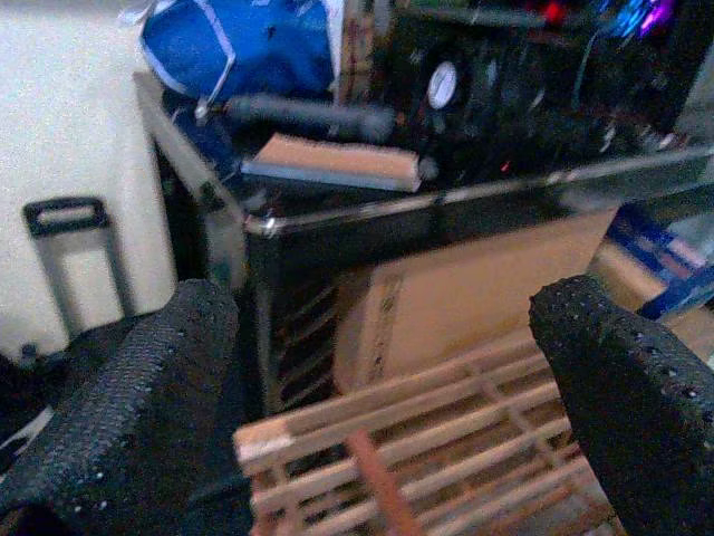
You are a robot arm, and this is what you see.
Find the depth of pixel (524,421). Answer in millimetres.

483 mm

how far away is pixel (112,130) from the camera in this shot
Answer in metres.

0.924 m

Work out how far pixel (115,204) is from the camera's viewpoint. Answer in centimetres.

99.0 cm

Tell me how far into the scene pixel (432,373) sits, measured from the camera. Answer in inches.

20.6 in

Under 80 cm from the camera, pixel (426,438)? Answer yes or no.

yes

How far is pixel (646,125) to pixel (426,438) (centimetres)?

51.7 cm

